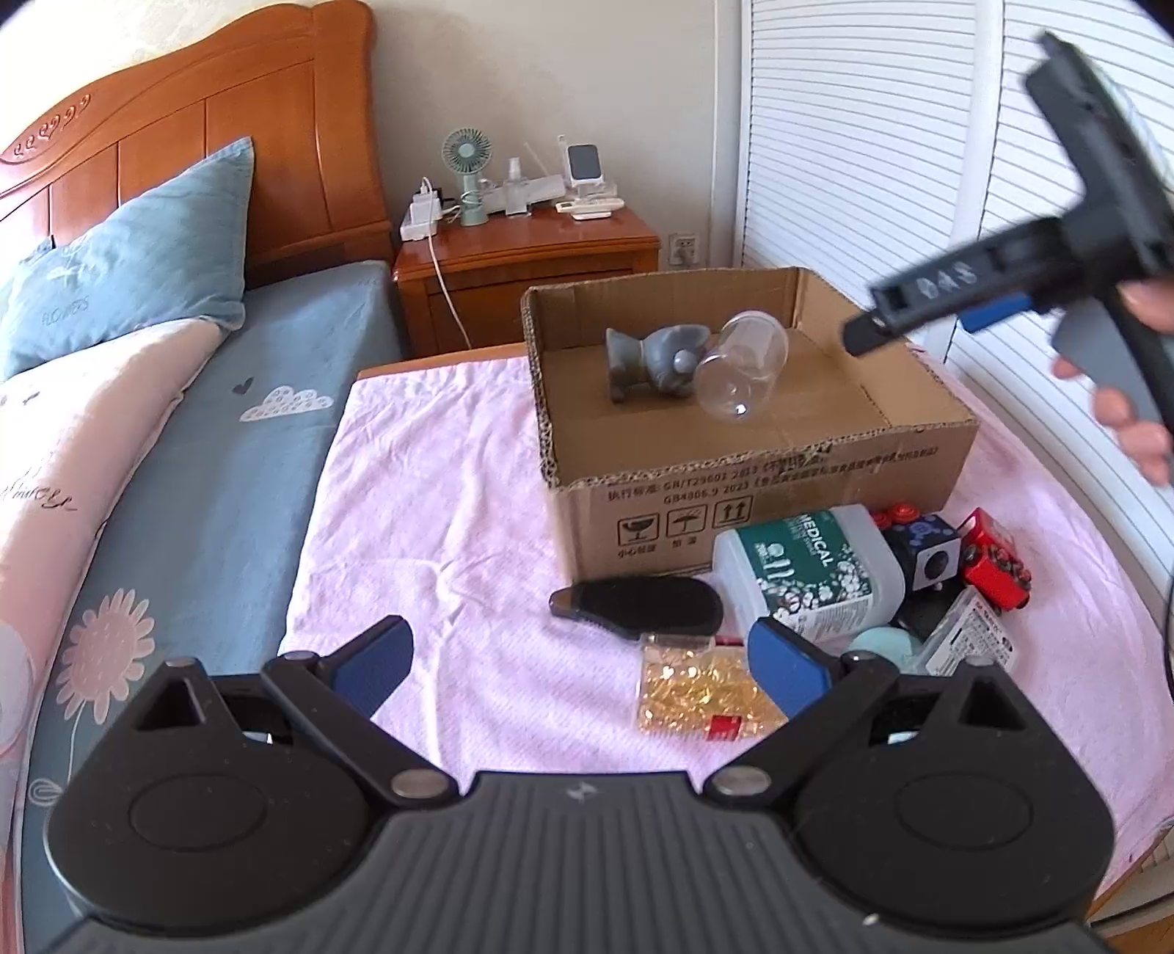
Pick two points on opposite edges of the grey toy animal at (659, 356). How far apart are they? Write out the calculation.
Real size ~ 4.4 cm
Opposite edges: (658, 330), (661, 393)
Size in the image = sqrt((661 - 658)**2 + (393 - 330)**2) = 63 px
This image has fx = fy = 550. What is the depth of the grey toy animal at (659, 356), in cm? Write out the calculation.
Depth = focal length * real size / size in the image = 550 * 4.4 / 63 = 38.4 cm
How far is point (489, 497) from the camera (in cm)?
34.7
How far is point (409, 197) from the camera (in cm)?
106.3
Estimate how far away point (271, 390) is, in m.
0.638
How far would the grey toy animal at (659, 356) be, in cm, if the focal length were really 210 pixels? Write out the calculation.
Depth = focal length * real size / size in the image = 210 * 4.4 / 63 = 14.7 cm
